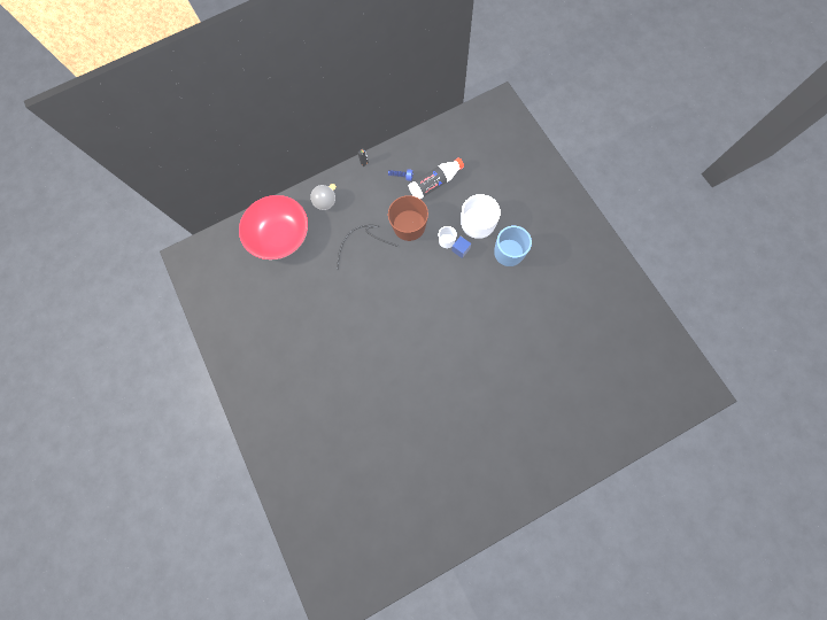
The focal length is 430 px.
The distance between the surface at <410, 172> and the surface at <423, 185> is 0.064 m.
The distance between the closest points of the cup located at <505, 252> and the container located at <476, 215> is 0.026 m.
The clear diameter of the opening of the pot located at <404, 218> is 0.100 m.
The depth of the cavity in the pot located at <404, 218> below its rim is 0.066 m.
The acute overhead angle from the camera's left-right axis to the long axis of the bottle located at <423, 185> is 34 degrees.
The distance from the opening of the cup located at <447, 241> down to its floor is 0.039 m.
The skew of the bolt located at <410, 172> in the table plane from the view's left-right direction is 9 degrees.
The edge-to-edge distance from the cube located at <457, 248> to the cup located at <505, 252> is 0.062 m.
